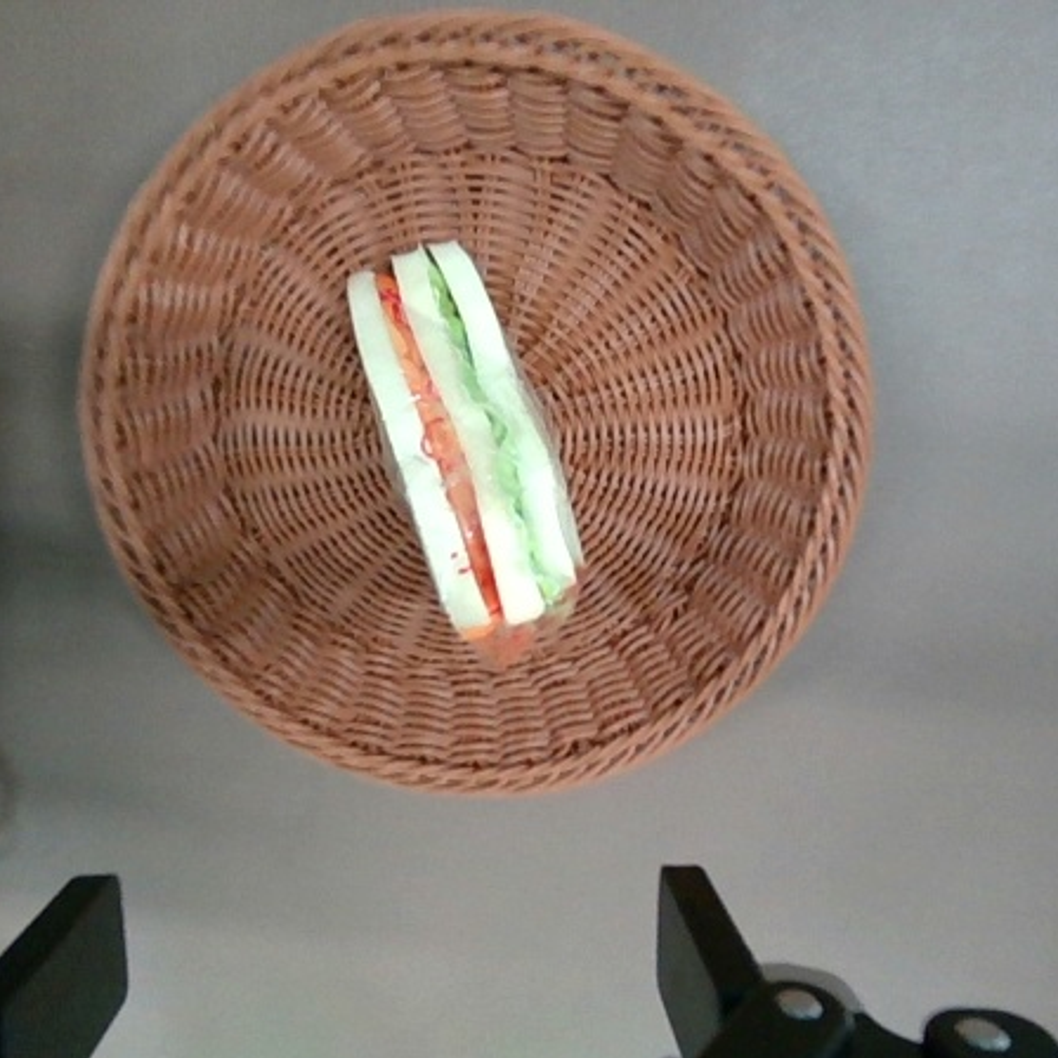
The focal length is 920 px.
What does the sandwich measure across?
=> It's about 5.0 centimetres across.
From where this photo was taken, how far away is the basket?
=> Around 35.6 centimetres.
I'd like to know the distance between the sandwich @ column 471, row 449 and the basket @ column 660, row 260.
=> It comes to 12.2 centimetres.
